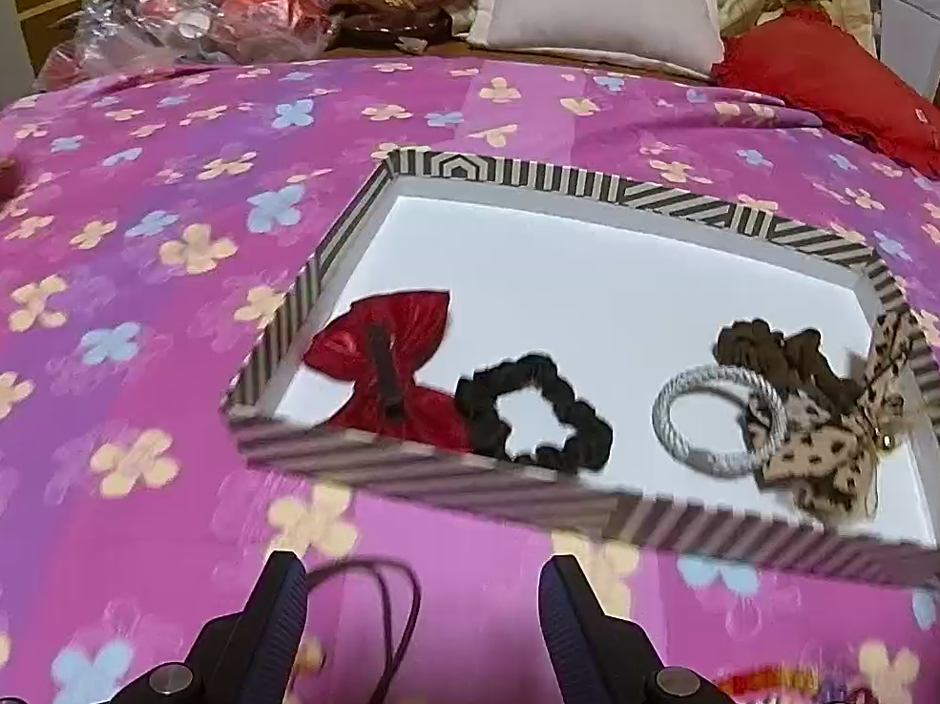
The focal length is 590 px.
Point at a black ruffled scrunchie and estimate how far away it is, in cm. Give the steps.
Pixel: (477, 394)
Opposite edges: (456, 393), (609, 425)
Apparent span = √((609 - 456)² + (425 - 393)²) = 156 px
Actual span ≈ 6.5 cm
Distance from the camera = focal length · actual span / apparent span = 590 · 6.5 / 156 = 24.6 cm
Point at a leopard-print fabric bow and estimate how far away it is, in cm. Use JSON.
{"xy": [827, 458], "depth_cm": 20.9}
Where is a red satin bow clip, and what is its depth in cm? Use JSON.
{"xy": [382, 341], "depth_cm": 25.3}
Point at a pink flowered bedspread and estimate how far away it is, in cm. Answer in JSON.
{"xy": [64, 514], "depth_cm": 22.5}
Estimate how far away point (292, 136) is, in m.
0.452
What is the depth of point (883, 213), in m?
0.405
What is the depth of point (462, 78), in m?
0.548
